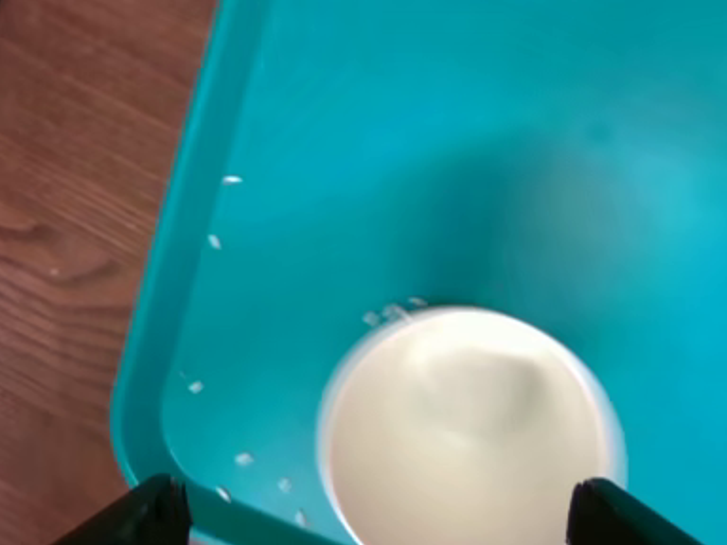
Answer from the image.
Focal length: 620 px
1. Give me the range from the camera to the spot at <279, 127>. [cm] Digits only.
25.0
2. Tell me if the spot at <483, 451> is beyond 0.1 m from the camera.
yes
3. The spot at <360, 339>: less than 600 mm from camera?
yes
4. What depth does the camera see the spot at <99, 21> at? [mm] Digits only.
265
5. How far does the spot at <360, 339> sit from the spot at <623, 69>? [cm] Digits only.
14.2
